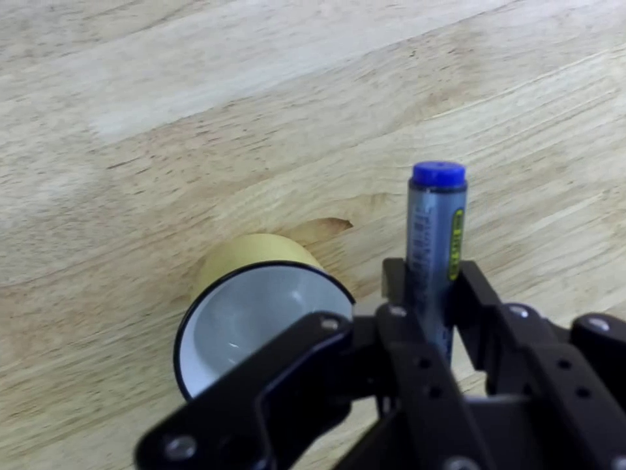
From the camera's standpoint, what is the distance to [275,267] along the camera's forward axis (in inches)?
9.17

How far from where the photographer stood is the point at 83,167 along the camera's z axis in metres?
0.288

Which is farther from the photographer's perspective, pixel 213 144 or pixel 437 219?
pixel 213 144

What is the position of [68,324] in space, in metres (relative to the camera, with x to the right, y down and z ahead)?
(-0.151, 0.055, 0.307)

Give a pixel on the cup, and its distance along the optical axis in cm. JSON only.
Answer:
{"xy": [265, 294], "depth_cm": 31.6}

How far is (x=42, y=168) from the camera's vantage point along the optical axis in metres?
0.284

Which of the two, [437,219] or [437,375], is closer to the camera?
[437,375]

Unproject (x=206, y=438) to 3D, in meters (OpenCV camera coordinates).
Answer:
(-0.019, 0.036, 0.085)

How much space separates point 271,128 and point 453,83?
0.126m

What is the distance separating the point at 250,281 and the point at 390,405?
0.217 metres

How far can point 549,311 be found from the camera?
1.235ft

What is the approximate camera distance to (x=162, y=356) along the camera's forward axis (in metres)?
0.323

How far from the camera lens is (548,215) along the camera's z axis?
13.94 inches

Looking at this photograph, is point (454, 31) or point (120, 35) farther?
point (454, 31)

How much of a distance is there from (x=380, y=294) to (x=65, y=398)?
217mm

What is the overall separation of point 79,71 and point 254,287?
6.27 inches

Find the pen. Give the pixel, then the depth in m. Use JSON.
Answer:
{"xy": [433, 221], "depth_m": 0.148}

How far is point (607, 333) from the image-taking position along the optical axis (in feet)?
0.363

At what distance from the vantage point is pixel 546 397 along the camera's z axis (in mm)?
87
